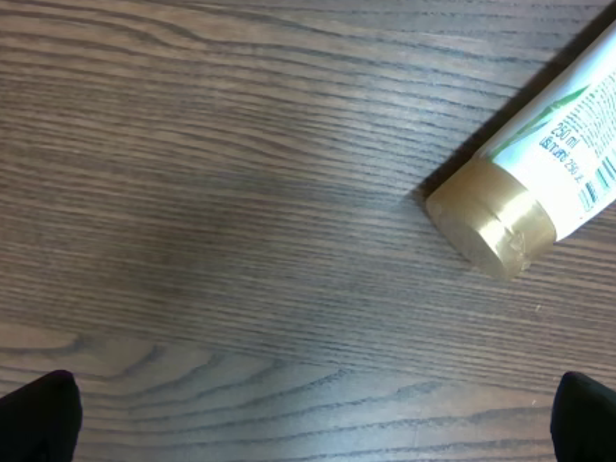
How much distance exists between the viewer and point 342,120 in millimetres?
212

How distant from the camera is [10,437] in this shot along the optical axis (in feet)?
0.25

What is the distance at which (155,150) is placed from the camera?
217mm

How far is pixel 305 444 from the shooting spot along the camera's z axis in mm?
238

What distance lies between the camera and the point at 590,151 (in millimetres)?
170

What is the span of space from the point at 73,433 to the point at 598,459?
100mm

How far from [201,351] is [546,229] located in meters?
0.17

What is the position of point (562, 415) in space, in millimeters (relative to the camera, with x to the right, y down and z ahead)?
(49, 35, 85)

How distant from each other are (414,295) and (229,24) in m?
0.15

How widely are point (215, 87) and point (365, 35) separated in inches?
2.85

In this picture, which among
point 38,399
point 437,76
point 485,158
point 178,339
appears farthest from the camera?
point 178,339

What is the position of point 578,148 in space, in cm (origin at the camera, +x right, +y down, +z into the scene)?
(10.2, -3.1, 16.9)

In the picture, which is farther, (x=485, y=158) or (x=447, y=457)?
(x=447, y=457)

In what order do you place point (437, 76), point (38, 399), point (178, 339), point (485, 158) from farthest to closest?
1. point (178, 339)
2. point (437, 76)
3. point (485, 158)
4. point (38, 399)

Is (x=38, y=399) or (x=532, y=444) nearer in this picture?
(x=38, y=399)

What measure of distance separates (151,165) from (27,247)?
77 mm

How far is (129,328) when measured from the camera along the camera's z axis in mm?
231

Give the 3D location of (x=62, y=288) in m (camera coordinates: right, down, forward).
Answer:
(-0.125, 0.029, 0.229)

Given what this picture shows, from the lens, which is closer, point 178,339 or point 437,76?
point 437,76

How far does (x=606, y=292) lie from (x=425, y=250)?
93mm

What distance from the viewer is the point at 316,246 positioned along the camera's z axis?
0.22 meters

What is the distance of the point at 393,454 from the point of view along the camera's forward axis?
0.24 metres

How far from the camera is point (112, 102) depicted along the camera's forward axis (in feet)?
0.70
